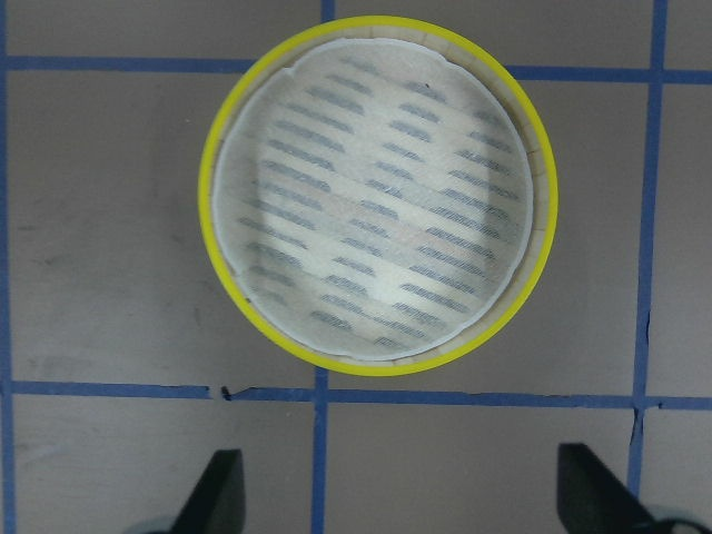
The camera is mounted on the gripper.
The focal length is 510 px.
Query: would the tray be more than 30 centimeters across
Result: No
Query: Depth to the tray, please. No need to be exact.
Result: About 35 centimeters
